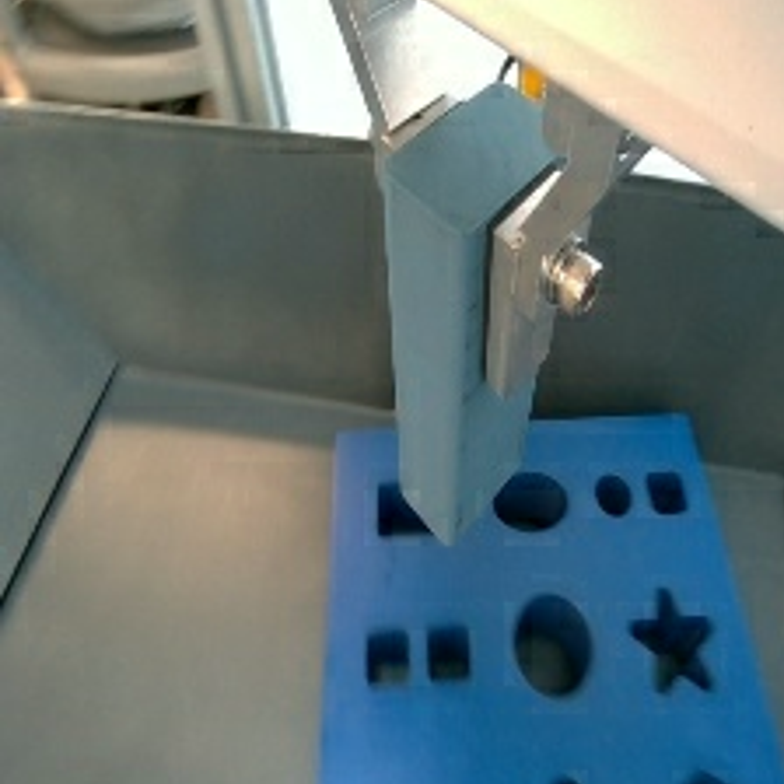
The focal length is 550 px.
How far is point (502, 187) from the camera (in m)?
0.12
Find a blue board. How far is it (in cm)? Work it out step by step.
Position in the image: (474, 757)
Opposite edges: (330, 649), (750, 649)
Size in pixels = 750 - 330 = 420 px
Physical size ≈ 22.4 cm
Distance = focal length × physical size / size in pixels = 550 × 22.4 / 420 = 29.3 cm
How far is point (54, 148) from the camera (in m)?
0.34
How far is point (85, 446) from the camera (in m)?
0.40
